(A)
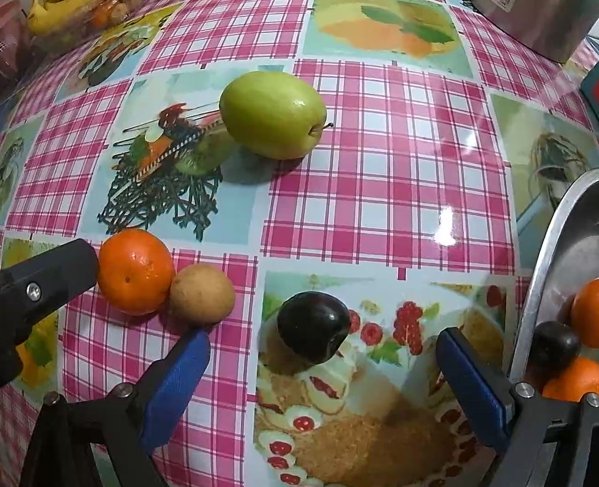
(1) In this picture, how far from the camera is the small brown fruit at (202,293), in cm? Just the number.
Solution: 9.8
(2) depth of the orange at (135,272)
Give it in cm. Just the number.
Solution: 9.7
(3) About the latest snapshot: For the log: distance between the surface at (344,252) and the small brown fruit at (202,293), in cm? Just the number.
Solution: 5.9
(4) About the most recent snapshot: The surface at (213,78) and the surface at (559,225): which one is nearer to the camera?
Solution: surface at (559,225)
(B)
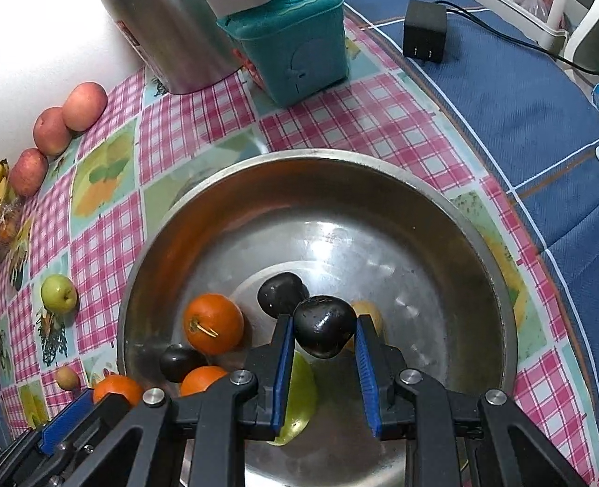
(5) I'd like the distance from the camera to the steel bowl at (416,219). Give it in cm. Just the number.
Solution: 14.3
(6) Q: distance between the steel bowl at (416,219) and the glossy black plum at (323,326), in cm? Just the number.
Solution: 7.8
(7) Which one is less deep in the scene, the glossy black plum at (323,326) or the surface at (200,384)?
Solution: glossy black plum at (323,326)
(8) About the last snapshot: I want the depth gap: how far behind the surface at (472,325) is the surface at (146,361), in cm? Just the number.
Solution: 3.8
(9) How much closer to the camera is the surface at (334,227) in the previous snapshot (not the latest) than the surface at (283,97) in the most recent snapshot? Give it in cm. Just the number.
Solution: 8.2
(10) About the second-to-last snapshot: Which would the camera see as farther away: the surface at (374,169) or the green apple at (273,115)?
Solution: surface at (374,169)
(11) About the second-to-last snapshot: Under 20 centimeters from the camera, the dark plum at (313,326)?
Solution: yep
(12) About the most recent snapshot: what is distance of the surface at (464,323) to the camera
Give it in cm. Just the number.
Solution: 12.8
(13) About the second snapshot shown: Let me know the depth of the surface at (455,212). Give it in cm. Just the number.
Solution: 12.7
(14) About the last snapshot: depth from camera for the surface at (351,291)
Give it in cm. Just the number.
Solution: 16.1
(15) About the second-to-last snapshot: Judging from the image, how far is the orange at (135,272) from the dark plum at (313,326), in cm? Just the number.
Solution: 7.0
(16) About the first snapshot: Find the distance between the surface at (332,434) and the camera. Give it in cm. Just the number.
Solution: 10.0
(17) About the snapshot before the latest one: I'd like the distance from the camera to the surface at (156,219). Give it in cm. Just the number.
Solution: 13.1
